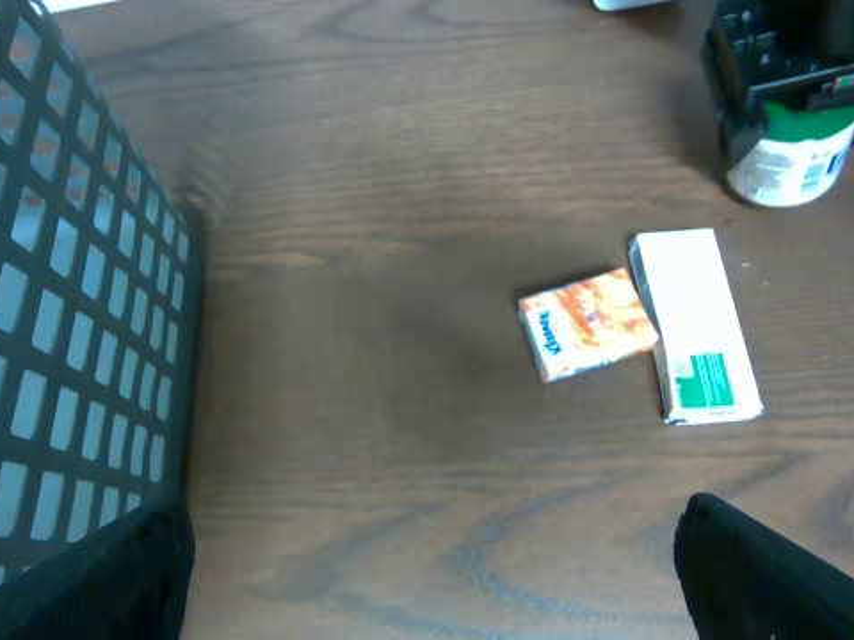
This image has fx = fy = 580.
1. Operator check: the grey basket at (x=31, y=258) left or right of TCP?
Left, I think.
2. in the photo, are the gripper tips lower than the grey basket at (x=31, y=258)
Yes.
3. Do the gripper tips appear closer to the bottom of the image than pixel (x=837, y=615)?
No.
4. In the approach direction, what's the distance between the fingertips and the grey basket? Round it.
Close to 15 centimeters.
